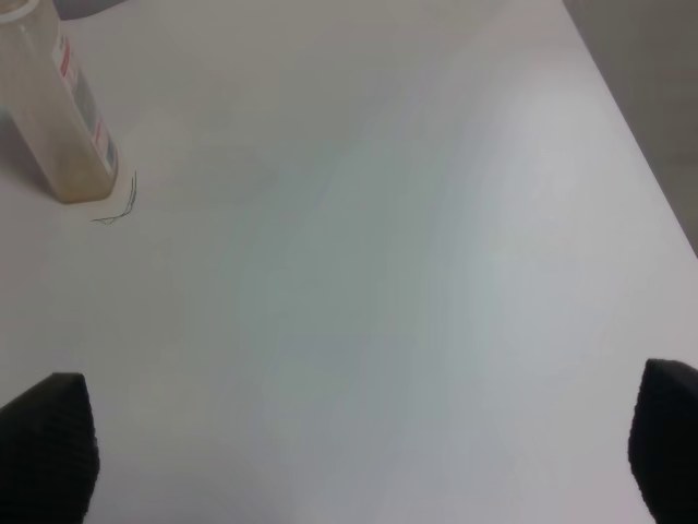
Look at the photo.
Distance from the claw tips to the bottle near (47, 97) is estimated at 36 cm.
